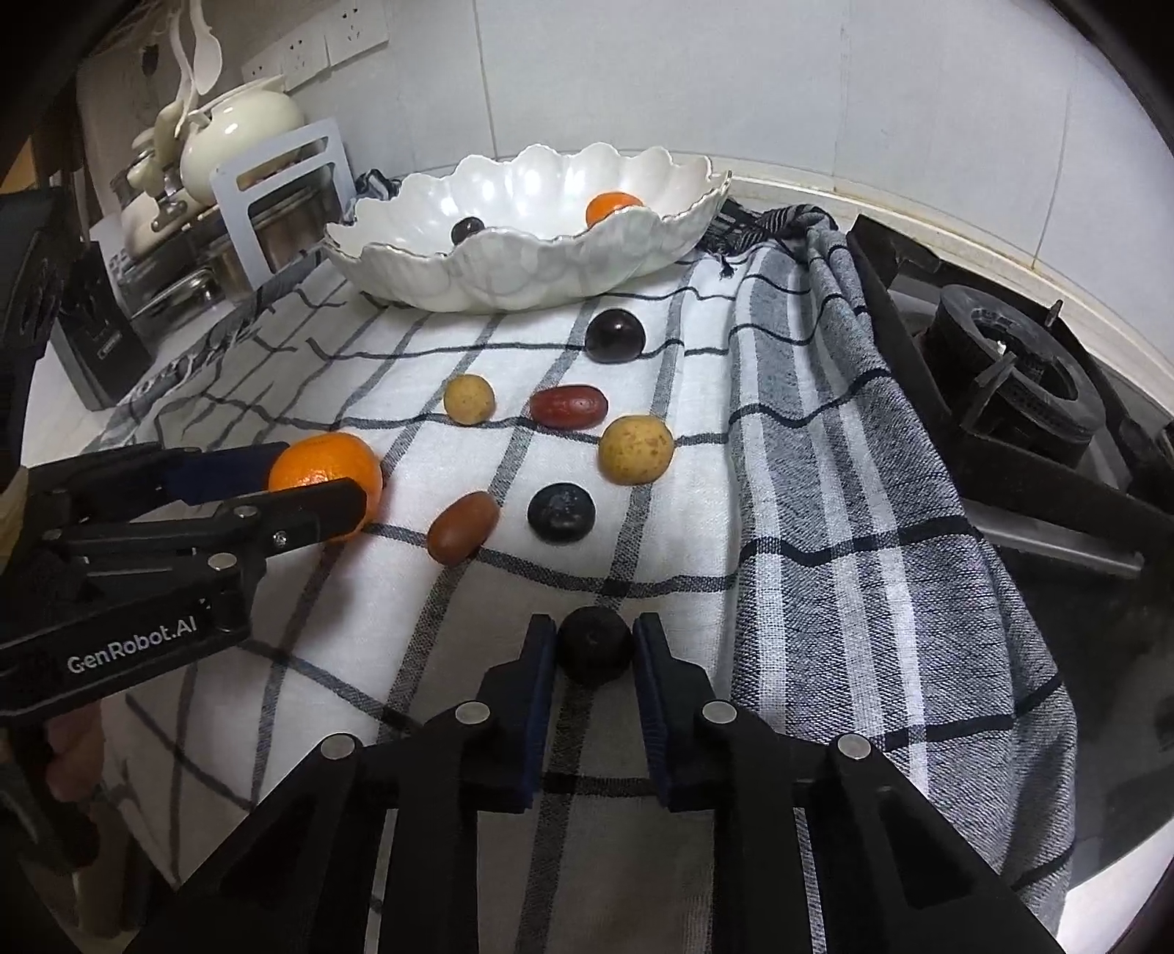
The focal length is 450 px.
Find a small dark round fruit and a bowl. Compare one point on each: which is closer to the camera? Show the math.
Small dark round fruit: at (560, 514), depth ≈ 15.0 cm
Bowl: at (536, 253), depth ≈ 18.2 cm
Compare the depths: 15.0 < 18.2
Closer to the camera: small dark round fruit
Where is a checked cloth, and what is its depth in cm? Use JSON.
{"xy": [805, 551], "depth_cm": 13.5}
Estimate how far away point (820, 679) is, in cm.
10.9
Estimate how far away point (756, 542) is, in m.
0.130
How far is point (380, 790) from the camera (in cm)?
5.9
